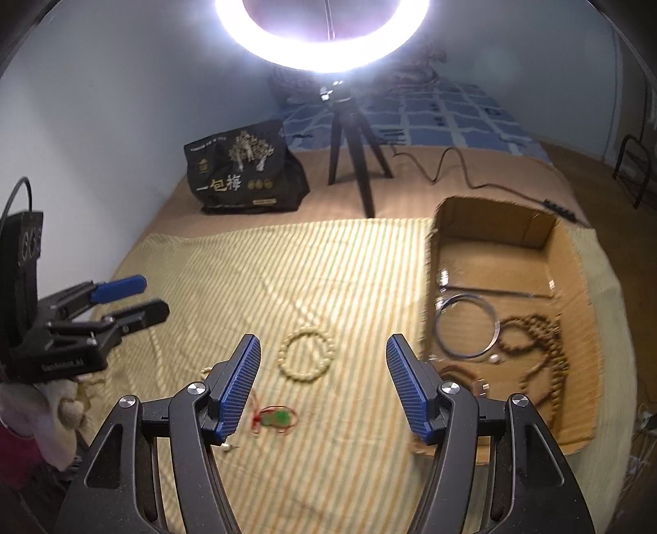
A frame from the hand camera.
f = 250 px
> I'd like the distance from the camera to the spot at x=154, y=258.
~43.0 centimetres
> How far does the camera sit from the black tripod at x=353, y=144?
~32.2 centimetres
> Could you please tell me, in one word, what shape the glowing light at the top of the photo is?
Ring
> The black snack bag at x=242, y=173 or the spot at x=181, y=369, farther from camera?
the black snack bag at x=242, y=173
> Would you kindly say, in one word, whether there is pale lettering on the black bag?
Yes
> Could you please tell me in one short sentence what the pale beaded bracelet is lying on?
The pale beaded bracelet is lying on the striped cloth.
